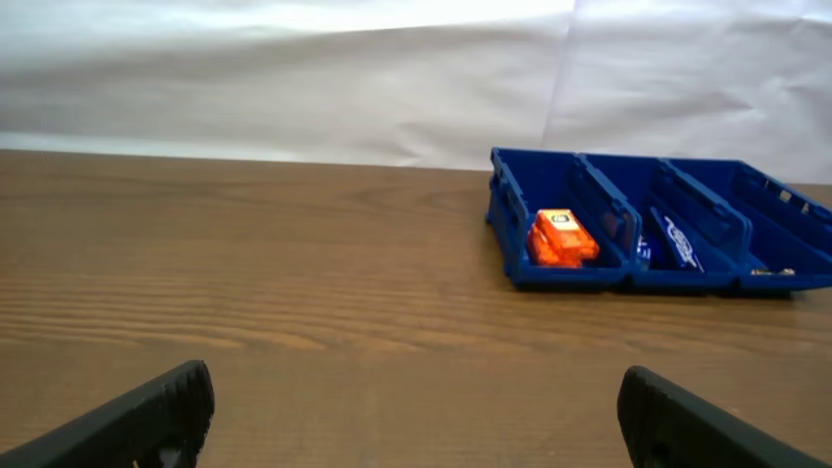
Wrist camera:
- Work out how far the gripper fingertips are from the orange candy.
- About 318mm straight-line.
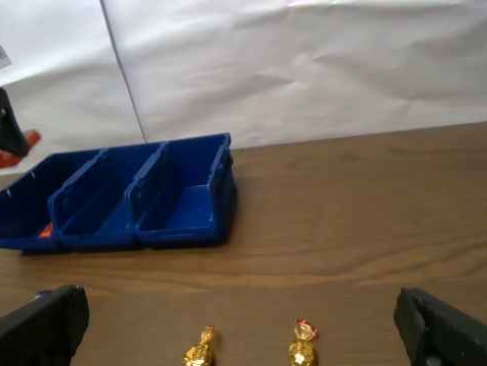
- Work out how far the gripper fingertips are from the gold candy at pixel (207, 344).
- About 198mm straight-line.
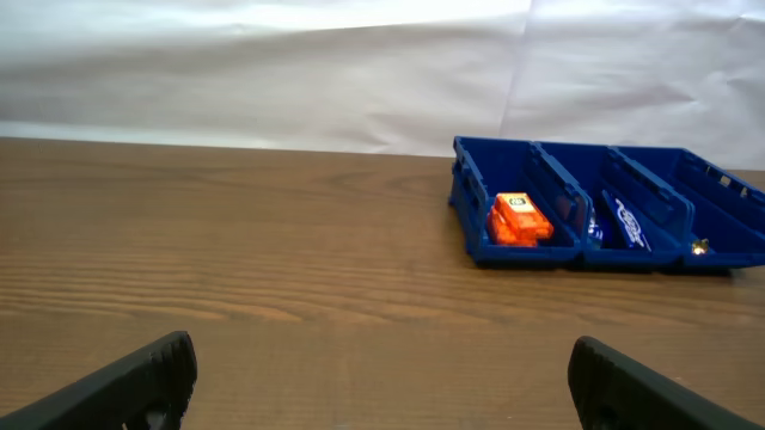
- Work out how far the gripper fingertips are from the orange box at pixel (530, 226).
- About 320mm straight-line.
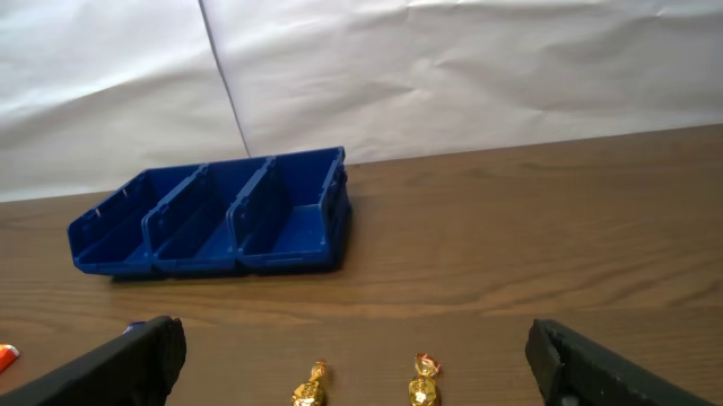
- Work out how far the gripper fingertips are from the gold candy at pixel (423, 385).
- About 184mm straight-line.
